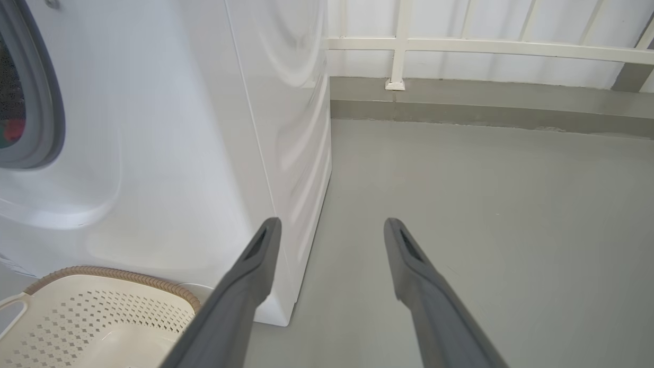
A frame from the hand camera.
> What's the distance from my viewpoint to the white railing at <461, 45>, in centimeters?
The camera sees the white railing at <461, 45> at a depth of 81.4 centimetres.
> So how far is pixel <354, 60> from the white railing at <461, 45>, in centimeters?
The segment joining pixel <354, 60> and the white railing at <461, 45> has a length of 35.1 centimetres.
> How far is pixel <46, 64> located from pixel <589, 339>, in centimeters?
The segment joining pixel <46, 64> and pixel <589, 339> has a length of 70.0 centimetres.
> How far would I have to move to get from pixel <104, 295> to pixel <170, 63> in a straight line, in centimeters?
Measured point to point, pixel <104, 295> and pixel <170, 63> are 40.5 centimetres apart.
